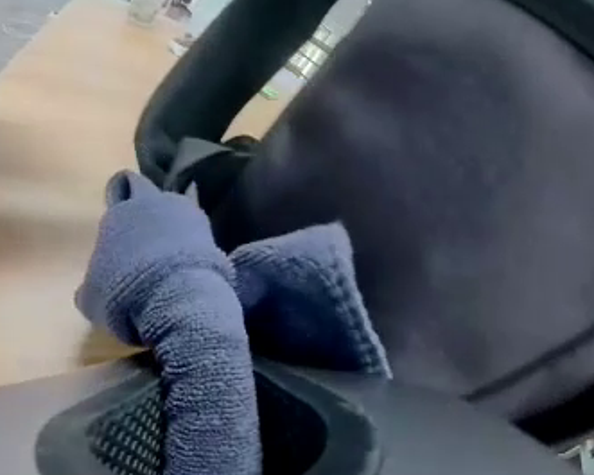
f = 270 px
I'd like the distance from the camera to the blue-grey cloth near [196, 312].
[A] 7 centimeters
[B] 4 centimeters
[A] 7 centimeters

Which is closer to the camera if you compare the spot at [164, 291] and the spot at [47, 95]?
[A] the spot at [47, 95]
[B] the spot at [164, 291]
[B] the spot at [164, 291]

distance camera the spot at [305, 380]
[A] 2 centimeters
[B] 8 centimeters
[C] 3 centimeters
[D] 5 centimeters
[B] 8 centimeters

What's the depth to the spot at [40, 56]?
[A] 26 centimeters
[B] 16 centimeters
[B] 16 centimeters

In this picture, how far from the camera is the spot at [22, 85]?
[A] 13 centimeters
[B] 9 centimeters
[A] 13 centimeters

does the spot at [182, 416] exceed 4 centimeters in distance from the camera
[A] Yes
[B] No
[A] Yes

